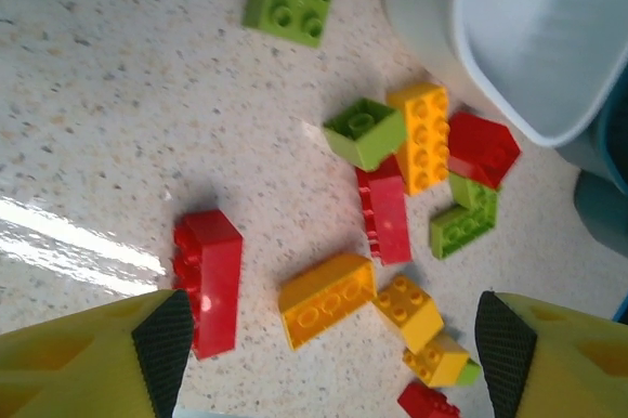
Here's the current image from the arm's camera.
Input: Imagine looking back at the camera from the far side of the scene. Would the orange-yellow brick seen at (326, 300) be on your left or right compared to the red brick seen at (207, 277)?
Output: left
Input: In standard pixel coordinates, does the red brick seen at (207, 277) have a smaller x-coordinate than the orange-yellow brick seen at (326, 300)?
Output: yes
